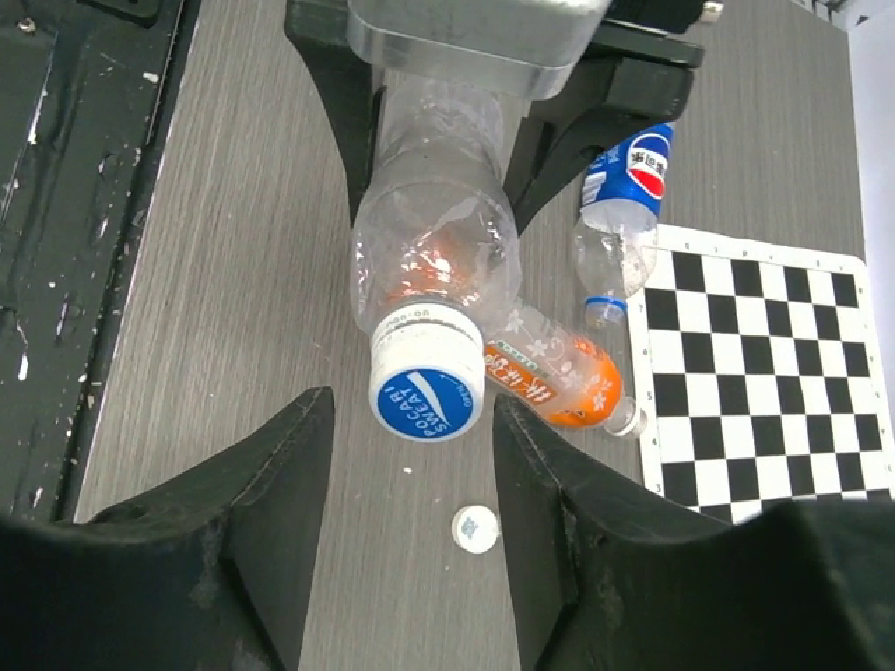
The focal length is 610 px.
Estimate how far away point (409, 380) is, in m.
0.150
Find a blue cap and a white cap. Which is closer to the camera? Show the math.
Blue cap: pixel (427, 393), depth ≈ 15.2 cm
White cap: pixel (473, 526), depth ≈ 40.8 cm
Depths: 15.2 < 40.8
Answer: blue cap
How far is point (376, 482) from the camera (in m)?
0.394
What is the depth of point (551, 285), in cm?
47.8
